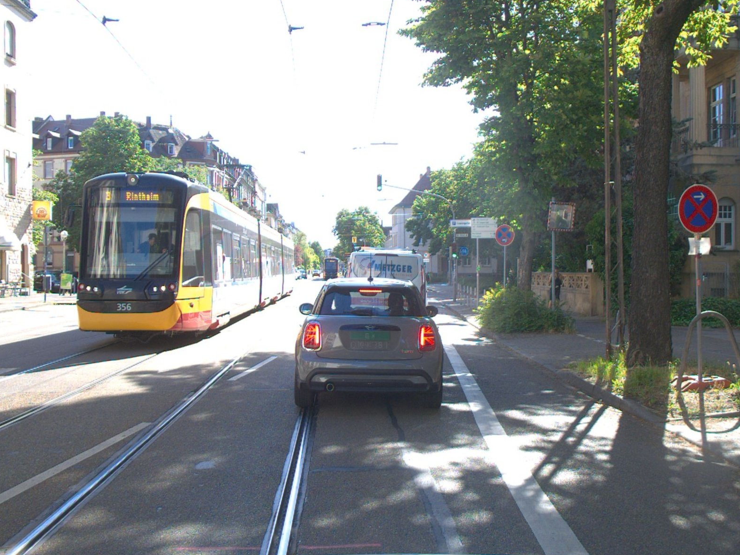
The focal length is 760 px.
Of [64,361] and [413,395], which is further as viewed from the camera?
[64,361]

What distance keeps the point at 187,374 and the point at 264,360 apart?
81.5 inches

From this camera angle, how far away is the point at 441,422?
7835mm

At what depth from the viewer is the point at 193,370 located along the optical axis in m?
11.9

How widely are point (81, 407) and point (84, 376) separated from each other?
275 cm

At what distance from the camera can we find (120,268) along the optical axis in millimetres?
15535

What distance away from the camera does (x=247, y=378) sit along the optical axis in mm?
10972

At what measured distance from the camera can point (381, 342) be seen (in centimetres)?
835

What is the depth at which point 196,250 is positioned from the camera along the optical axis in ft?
55.0

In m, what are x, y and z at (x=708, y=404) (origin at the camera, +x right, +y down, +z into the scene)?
(3.98, 1.42, 8.88)

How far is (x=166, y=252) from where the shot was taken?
16638mm

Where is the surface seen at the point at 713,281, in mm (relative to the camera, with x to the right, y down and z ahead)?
(12258, 112, 26914)

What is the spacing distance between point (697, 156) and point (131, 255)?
2038 cm

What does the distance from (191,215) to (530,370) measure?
7648 mm

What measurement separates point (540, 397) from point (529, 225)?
11.5 meters

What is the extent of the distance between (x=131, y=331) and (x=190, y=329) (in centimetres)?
124

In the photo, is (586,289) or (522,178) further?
(586,289)

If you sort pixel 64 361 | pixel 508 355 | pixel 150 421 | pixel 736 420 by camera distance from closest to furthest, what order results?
pixel 150 421 → pixel 736 420 → pixel 64 361 → pixel 508 355

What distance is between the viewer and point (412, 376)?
8237 mm

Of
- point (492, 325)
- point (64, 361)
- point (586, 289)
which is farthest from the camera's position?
point (586, 289)

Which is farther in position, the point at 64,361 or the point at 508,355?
the point at 508,355

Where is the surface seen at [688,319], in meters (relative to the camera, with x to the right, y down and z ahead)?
(8.90, 1.11, 21.08)

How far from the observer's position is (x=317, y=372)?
8273 millimetres
